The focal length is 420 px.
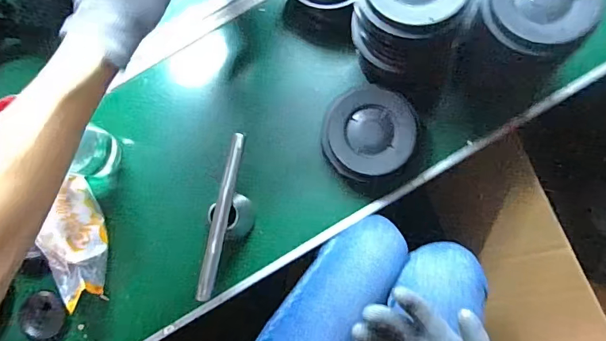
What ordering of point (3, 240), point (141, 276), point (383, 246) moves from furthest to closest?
point (141, 276) → point (383, 246) → point (3, 240)

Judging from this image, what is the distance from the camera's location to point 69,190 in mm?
544

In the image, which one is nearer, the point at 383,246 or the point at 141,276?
the point at 383,246

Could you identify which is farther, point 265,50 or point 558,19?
point 265,50

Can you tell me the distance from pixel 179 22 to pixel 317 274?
15.76 inches

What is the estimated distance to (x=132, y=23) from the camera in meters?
0.342

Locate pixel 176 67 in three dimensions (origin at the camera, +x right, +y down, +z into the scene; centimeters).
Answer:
(-18.1, -14.7, 60.0)

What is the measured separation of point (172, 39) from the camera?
0.602 meters

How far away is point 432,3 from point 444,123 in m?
0.189

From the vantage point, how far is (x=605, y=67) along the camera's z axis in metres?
0.564

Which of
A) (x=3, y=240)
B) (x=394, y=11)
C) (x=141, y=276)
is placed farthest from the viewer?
(x=141, y=276)

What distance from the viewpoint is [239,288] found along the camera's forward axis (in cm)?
56.4

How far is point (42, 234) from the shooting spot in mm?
498

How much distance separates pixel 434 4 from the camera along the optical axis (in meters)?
0.420

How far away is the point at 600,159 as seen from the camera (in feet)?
2.661

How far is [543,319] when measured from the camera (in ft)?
2.221

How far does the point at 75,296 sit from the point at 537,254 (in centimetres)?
64.1

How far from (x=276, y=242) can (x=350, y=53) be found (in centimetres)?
28.0

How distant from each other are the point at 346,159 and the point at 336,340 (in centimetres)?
21.6

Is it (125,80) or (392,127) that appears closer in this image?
(392,127)

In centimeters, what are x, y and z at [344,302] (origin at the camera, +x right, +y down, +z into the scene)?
(5.0, 15.8, 50.5)

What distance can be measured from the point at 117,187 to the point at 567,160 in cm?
83.9

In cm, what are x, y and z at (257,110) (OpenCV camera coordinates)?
(-6.4, -8.5, 59.8)
